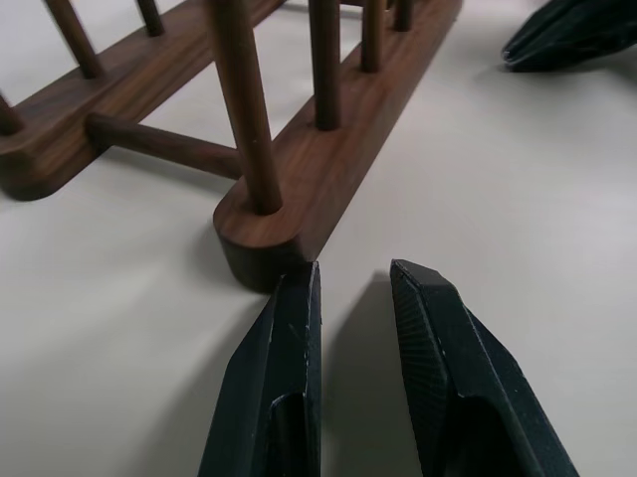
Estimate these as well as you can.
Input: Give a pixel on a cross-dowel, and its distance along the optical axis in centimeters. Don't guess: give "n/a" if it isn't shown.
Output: (160, 145), 12.5 cm
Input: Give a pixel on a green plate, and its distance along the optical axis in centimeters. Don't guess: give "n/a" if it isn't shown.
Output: n/a
